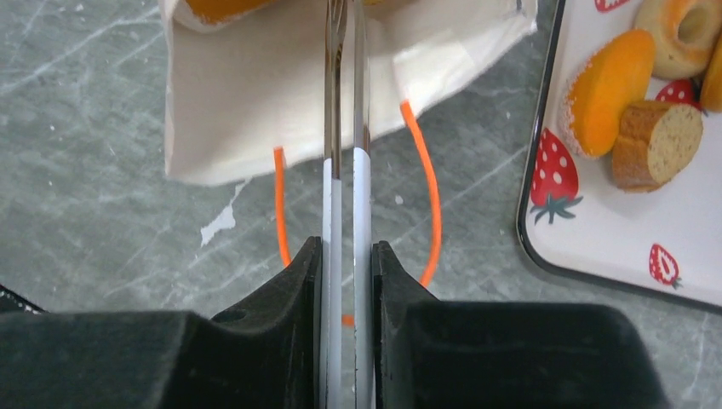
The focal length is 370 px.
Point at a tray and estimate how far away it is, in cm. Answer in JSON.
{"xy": [640, 239], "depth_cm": 34.4}
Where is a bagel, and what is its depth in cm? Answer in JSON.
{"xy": [683, 21], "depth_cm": 33.3}
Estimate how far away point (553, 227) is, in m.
0.333
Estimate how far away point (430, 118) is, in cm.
33.2
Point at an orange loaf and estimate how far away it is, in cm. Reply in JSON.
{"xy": [610, 83], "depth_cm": 29.5}
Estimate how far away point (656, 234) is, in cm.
34.6
